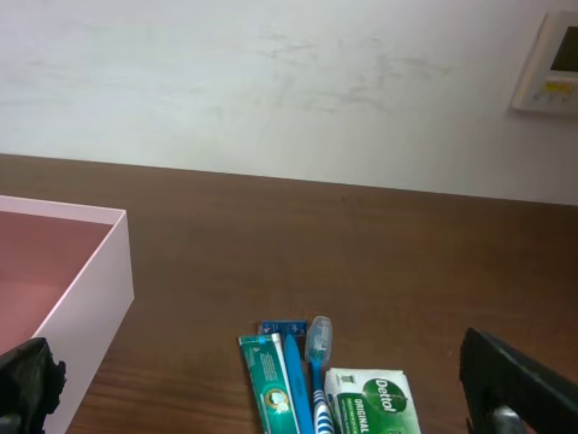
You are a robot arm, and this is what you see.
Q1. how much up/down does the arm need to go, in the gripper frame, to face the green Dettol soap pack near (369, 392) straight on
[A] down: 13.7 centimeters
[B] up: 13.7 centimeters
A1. [A]

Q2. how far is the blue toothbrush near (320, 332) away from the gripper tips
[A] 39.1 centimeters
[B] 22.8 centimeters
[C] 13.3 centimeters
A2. [B]

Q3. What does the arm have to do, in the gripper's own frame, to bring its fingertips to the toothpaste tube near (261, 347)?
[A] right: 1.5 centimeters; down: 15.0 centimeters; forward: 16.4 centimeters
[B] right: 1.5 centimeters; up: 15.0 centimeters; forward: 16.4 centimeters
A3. [A]

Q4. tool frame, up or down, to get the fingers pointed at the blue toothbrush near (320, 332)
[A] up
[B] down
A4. [B]

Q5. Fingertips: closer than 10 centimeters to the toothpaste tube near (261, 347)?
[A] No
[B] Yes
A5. [A]

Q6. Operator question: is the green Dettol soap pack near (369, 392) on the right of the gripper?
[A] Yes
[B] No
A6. [A]

